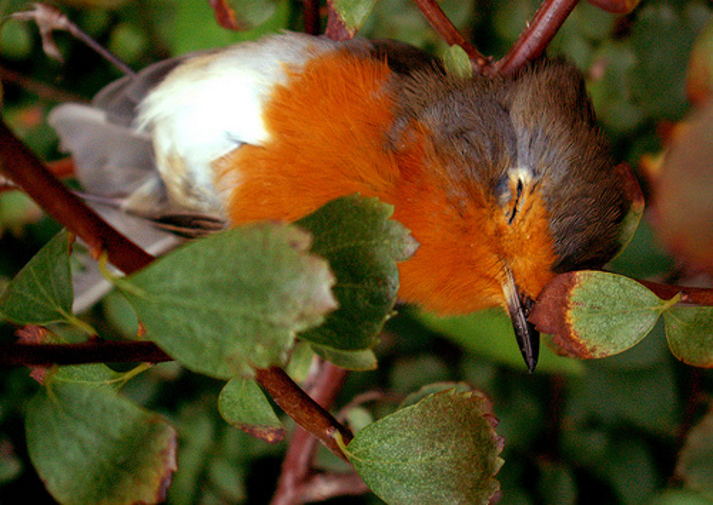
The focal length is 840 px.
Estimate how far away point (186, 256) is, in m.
0.099
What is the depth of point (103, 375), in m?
0.119
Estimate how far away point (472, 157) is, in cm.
16.7
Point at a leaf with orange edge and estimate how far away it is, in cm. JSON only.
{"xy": [596, 313], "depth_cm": 12.1}
